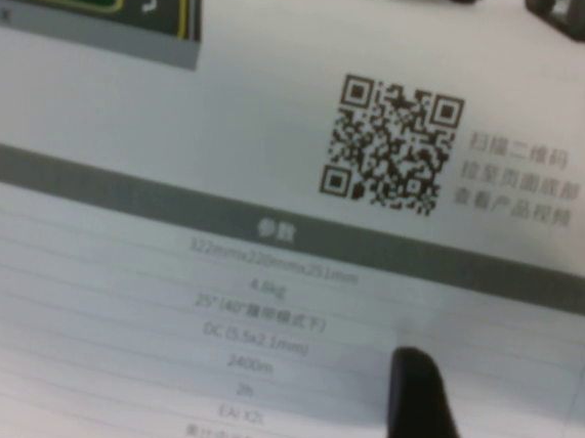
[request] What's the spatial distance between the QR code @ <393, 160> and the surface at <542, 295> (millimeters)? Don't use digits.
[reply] thirty-nine millimetres
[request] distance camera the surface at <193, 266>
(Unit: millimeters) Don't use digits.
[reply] one hundred twenty-seven millimetres
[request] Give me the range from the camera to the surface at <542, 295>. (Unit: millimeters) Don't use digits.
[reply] one hundred twenty-one millimetres
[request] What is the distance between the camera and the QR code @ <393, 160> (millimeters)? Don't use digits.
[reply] one hundred twenty-one millimetres
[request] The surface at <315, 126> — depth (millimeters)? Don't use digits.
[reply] one hundred twenty-two millimetres
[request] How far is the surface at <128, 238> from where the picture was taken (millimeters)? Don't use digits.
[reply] one hundred twenty-seven millimetres
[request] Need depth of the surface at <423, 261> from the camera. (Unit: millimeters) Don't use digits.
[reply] one hundred twenty-three millimetres
